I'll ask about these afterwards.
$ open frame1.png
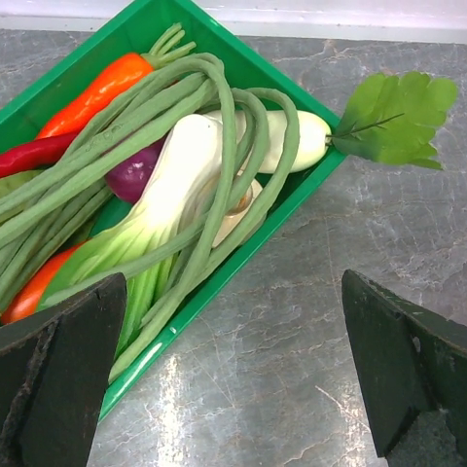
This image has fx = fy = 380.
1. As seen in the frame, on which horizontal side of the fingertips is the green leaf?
right
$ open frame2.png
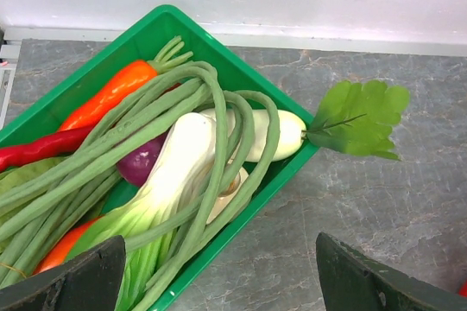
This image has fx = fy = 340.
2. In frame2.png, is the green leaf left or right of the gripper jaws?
right
